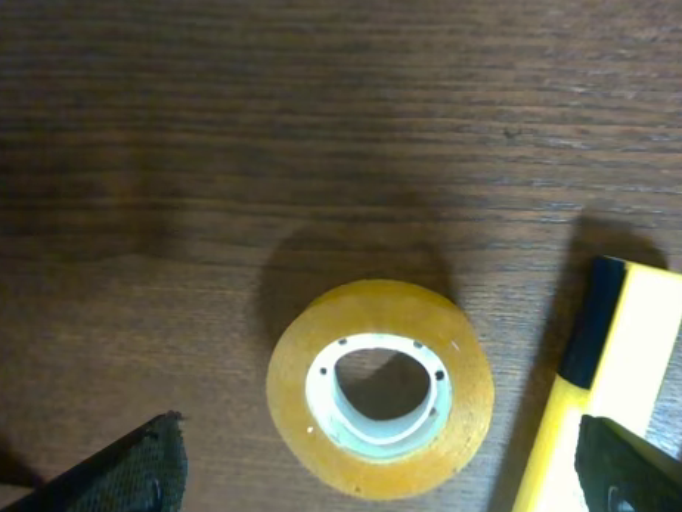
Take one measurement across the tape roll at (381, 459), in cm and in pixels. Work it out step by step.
Actual size ≈ 5.5 cm
Edges: (284, 438), (478, 341)
Apparent size = √((478 - 284)² + (438 - 341)²) = 217 px
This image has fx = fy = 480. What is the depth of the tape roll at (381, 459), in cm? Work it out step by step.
Distance from the camera = focal length · actual size / apparent size = 480 · 5.5 / 217 = 12.2 cm
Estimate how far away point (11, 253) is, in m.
0.137
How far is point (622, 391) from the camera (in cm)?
11.8
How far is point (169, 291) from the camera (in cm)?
13.6
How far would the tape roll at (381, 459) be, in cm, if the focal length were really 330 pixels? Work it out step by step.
Distance from the camera = focal length · actual size / apparent size = 330 · 5.5 / 217 = 8.4 cm
